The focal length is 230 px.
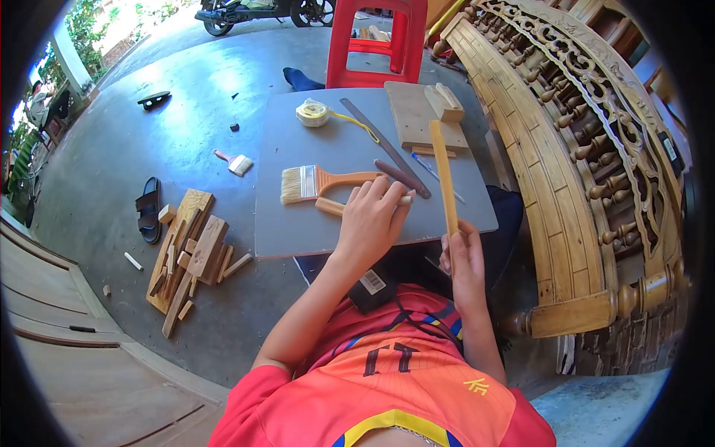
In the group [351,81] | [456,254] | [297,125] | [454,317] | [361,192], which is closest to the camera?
[456,254]

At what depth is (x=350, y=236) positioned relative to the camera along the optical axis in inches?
12.63

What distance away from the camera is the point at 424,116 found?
1.504ft

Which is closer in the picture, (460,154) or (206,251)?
(460,154)

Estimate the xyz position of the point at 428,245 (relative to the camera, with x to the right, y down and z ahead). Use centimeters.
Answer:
(15.0, 4.2, 43.7)

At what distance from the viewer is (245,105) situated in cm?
79.1

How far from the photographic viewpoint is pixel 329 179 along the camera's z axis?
0.391 metres

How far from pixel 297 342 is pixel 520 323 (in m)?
0.526

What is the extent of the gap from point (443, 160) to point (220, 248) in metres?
0.554

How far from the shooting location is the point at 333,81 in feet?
2.248

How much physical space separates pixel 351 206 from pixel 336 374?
0.806ft

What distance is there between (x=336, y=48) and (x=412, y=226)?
2.069ft

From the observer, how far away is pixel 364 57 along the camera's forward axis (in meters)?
0.990

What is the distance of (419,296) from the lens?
0.384 meters

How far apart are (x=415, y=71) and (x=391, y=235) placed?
661mm

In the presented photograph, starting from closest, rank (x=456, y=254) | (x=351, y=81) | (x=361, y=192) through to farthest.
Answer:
1. (x=456, y=254)
2. (x=361, y=192)
3. (x=351, y=81)

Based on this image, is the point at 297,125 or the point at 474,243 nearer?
the point at 474,243

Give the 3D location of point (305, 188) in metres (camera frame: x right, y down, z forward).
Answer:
(-0.081, -0.062, 0.383)

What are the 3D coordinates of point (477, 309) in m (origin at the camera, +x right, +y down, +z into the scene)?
(0.186, 0.125, 0.287)

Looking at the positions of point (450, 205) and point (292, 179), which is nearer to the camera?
point (450, 205)

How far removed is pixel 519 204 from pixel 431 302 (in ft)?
1.433

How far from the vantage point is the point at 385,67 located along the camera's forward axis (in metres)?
0.955

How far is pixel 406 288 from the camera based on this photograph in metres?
0.390
